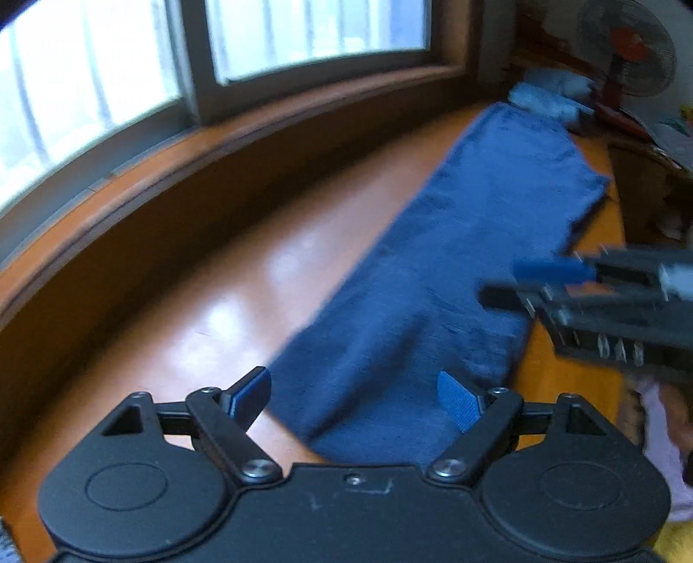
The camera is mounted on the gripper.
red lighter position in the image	Not found.
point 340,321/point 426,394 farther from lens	point 340,321
